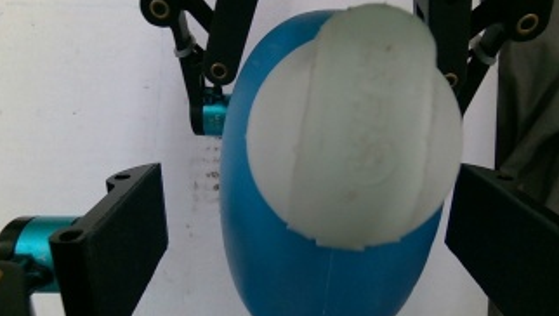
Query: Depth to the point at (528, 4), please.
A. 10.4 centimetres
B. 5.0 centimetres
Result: A
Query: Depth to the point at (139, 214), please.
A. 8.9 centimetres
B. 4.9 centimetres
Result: A
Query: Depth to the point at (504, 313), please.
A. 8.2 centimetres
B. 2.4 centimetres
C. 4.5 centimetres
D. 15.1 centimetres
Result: A
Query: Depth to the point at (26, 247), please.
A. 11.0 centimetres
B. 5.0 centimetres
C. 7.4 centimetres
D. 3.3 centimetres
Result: C
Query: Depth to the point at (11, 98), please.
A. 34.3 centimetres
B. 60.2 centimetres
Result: A
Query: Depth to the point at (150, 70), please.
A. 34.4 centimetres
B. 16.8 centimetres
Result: A
